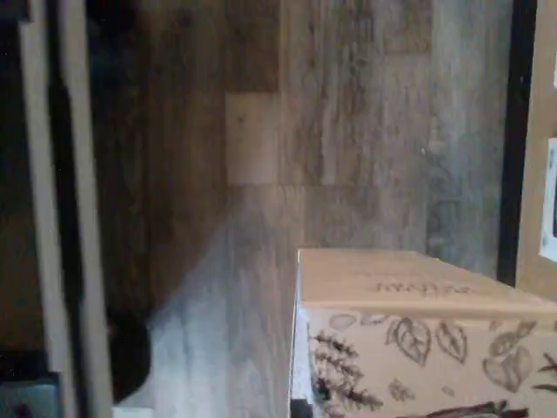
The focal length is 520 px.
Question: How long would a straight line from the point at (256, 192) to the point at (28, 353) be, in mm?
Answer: ~350 mm

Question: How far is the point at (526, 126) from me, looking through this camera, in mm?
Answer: ~539 mm

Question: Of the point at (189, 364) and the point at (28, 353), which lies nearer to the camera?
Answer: the point at (28, 353)

